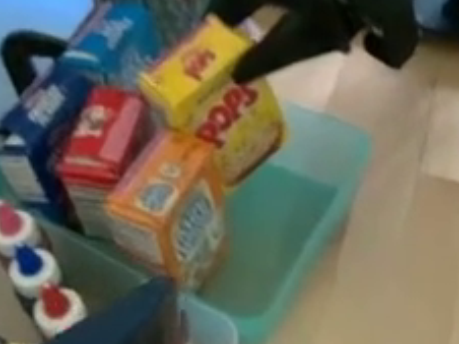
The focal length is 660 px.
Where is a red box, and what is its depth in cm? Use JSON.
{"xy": [106, 143], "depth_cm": 41.9}
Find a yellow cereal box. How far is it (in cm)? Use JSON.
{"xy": [165, 206], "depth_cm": 39.3}
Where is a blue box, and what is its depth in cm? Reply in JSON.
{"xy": [114, 51], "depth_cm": 47.8}
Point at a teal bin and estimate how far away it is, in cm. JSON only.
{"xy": [291, 204], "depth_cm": 54.5}
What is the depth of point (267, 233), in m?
0.528
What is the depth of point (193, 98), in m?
0.419
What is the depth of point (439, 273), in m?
0.507
